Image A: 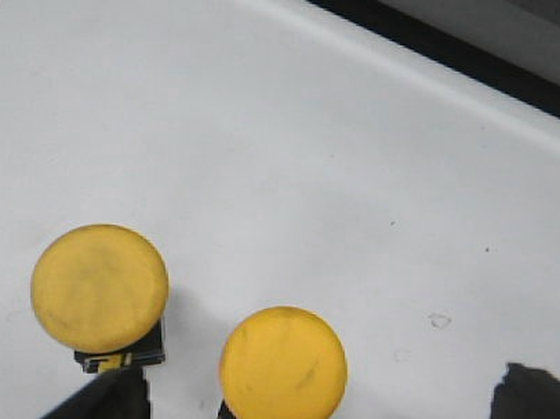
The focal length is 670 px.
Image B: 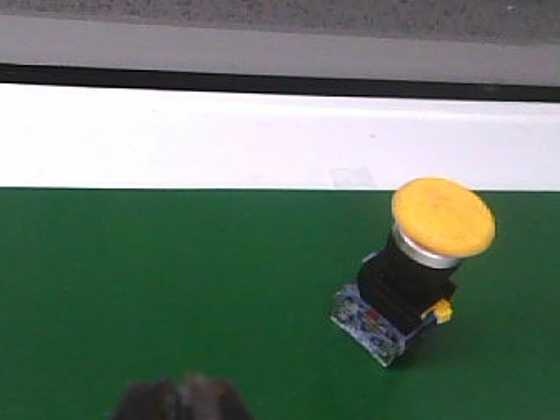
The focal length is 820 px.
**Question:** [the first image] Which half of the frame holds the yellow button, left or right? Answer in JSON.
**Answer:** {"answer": "left"}

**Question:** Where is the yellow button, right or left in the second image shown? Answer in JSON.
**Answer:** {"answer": "right"}

